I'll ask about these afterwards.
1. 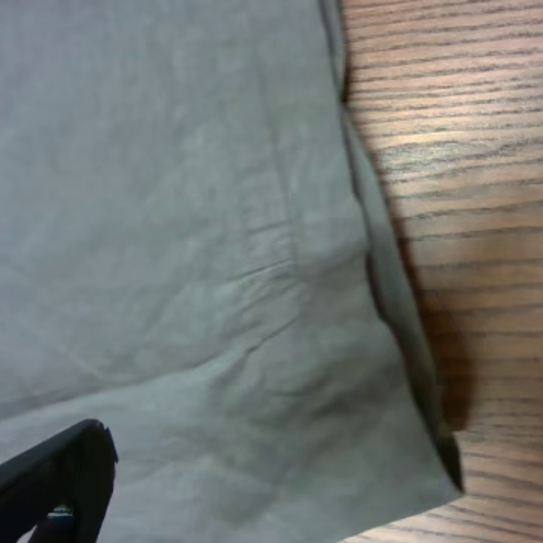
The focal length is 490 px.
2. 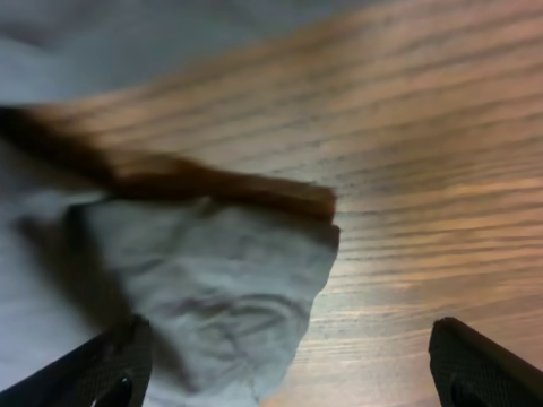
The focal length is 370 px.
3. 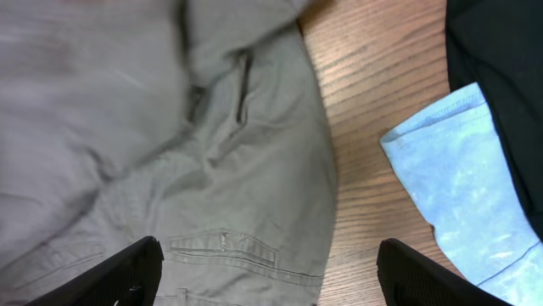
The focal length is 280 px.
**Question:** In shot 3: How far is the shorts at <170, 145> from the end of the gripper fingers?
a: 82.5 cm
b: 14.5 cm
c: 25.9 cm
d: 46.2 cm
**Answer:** c: 25.9 cm

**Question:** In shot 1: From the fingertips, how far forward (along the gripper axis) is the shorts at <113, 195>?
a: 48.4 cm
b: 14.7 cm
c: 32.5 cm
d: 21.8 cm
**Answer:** b: 14.7 cm

